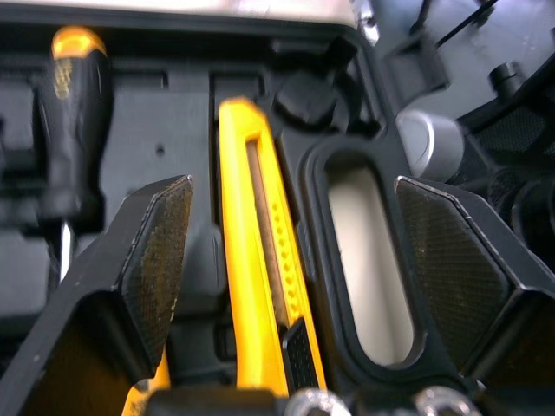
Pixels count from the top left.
- For this image, determine the depth of the spot at x=404, y=332. Give it in millimetres.
- About 140 mm.
- Please tell me whether the spot at x=447, y=333 or the yellow utility knife at x=252, y=261 is farther from the camera.
- The yellow utility knife at x=252, y=261.
- Is the spot at x=297, y=165 farther from the camera than the spot at x=197, y=334, or is it the other way around?
- The spot at x=297, y=165.
